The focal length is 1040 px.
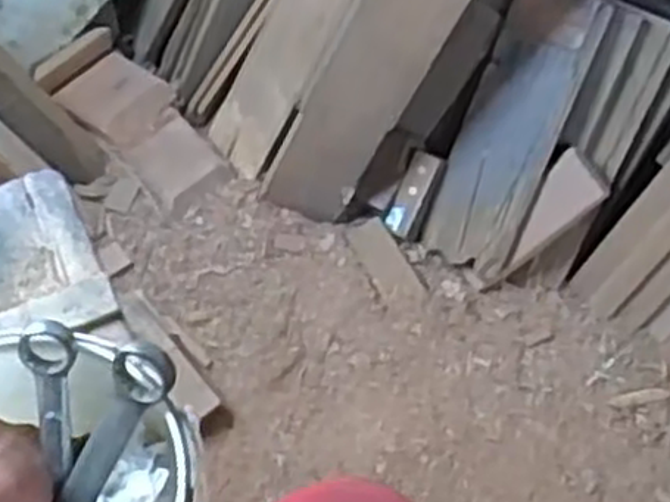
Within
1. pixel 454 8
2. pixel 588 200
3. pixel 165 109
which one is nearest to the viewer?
pixel 454 8

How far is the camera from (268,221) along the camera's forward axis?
1.43 meters

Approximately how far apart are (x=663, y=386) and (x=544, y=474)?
20.3cm

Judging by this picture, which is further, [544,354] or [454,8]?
[544,354]

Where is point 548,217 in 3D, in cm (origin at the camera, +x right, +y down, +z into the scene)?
(28.2, -4.5, 139.0)

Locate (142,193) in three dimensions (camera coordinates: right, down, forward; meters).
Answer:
(-0.271, -0.081, 1.449)

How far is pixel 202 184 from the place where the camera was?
1454mm

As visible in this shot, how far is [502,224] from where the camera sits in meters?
1.40

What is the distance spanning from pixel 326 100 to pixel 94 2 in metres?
0.42

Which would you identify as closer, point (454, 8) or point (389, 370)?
point (454, 8)

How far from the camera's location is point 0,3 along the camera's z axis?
4.705ft

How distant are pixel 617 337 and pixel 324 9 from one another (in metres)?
0.60

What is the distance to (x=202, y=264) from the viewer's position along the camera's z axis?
1.41 meters

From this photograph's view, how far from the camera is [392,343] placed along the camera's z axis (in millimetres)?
1411

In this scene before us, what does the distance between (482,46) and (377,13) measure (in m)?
0.22

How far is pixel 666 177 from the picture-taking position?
1.31m

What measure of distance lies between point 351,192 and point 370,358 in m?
0.23

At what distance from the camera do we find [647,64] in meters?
1.35

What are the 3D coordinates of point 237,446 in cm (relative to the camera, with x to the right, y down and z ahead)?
(-12.6, 25.2, 133.9)

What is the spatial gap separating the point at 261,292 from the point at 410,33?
39.7 centimetres

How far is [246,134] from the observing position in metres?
1.47

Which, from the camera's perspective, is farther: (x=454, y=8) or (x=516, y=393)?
(x=516, y=393)

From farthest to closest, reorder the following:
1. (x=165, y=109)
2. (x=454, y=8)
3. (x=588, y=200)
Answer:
1. (x=165, y=109)
2. (x=588, y=200)
3. (x=454, y=8)
